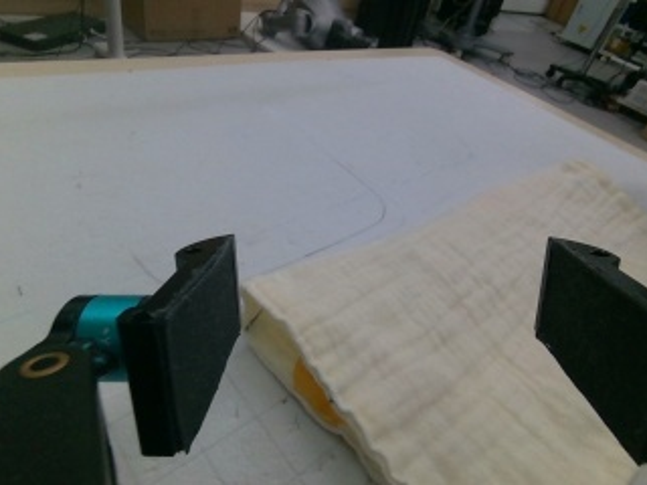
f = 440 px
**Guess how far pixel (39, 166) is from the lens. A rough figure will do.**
Somewhere near 23 centimeters.

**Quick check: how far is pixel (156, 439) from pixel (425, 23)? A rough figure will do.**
Estimated: 385 centimeters.

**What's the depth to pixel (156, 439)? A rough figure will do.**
The camera is 7 centimeters from pixel (156, 439).

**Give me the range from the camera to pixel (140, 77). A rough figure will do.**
33 centimeters or so.

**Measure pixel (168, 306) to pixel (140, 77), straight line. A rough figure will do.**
Around 32 centimeters.

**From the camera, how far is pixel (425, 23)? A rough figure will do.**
339 centimeters or so.

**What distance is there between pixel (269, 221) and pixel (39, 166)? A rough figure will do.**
Best guess: 12 centimeters.

